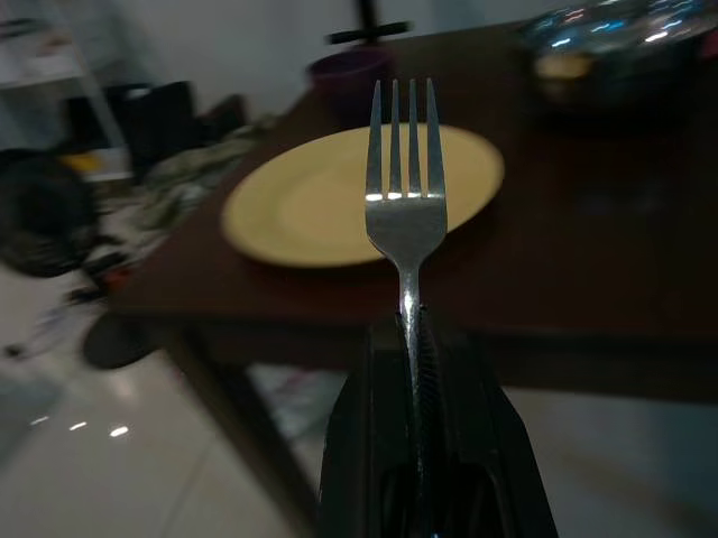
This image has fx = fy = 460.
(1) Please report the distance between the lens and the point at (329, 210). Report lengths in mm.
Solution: 357 millimetres
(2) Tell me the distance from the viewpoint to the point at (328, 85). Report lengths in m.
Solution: 0.444 metres
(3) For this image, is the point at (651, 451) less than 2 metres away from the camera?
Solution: yes
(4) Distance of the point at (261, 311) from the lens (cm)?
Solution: 27.9 centimetres
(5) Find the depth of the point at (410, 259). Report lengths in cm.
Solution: 11.8 centimetres
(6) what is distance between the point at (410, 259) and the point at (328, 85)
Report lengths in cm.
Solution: 37.1 centimetres
